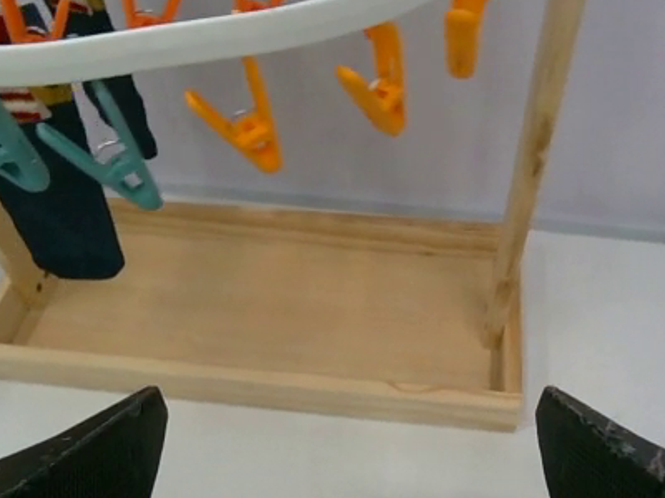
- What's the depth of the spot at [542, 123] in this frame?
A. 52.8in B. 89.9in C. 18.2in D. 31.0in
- C
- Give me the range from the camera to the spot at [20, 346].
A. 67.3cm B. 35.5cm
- A
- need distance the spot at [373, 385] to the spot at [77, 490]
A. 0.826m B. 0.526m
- B
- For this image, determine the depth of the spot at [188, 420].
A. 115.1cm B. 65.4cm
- B
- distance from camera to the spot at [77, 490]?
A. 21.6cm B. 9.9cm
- B
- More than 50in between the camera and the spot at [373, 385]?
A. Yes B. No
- B
